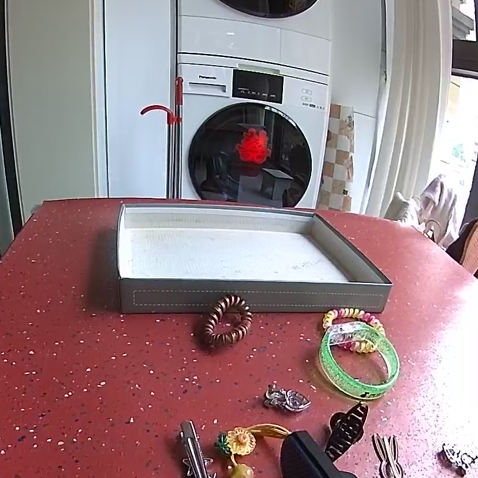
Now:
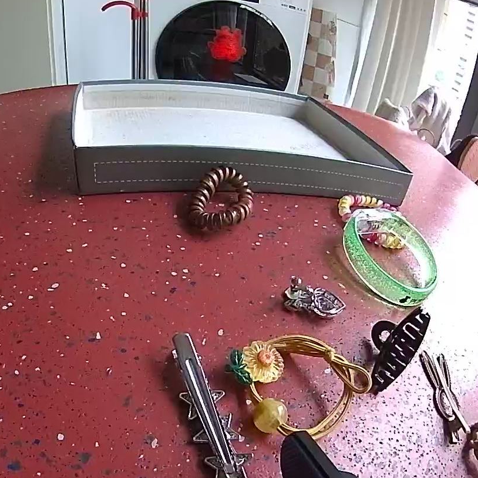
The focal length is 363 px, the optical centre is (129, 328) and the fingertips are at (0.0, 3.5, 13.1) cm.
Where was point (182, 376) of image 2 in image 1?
[185, 448]
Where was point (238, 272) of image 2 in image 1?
[233, 379]
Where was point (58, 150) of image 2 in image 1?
[104, 271]
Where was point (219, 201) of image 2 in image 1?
[226, 321]
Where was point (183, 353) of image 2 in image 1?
[186, 434]
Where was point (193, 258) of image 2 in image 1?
[202, 368]
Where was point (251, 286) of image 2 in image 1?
[242, 389]
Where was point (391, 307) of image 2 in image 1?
[353, 401]
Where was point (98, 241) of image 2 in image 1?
[134, 352]
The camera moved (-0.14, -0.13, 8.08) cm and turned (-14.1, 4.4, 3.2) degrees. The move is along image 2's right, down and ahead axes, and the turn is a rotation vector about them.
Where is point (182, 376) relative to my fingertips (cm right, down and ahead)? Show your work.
Match in image 1: (185, 448)
Lens distortion: too large to triangulate
Depth: about 15.0 cm
Right of the camera = (x - centre x) * depth / focal length = (182 - 129) * 15.0 / 363 = 2.2 cm
Down from the camera = (y - centre y) * depth / focal length = (376 - 328) * 15.0 / 363 = 2.0 cm
Offset = (right, down, depth) - fingertips = (2.2, 2.0, 15.0) - (0.0, 3.5, 13.1) = (2.2, -1.5, 1.9) cm
Is that point where the fingertips would close? no
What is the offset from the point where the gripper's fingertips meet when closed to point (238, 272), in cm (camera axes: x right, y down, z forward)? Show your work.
Match in image 1: (233, 379)
Lens distortion: small
With the camera's turn undone = (233, 379) rotated by (14.1, -4.4, -3.2) degrees = (203, 284)
Shift in x = 203 - 238 = -35 px
Pixels from centre = 203 - 129 = 74 px
Depth = (focal length * move right - pixels from centre * move ahead) / shift = (363 * (-0.14) - 74 * 8.08) / (-35) = (-50.82 - 597.92) / (-35) = -648.74 / (-35) = 18.5 cm
Right of the camera: about 5.8 cm
Down from the camera: about -3.0 cm
Offset = (right, down, depth) - fingertips = (5.8, -3.0, 18.5) - (0.0, 3.5, 13.1) = (5.8, -6.5, 5.4) cm
Is that point where the fingertips would close? no
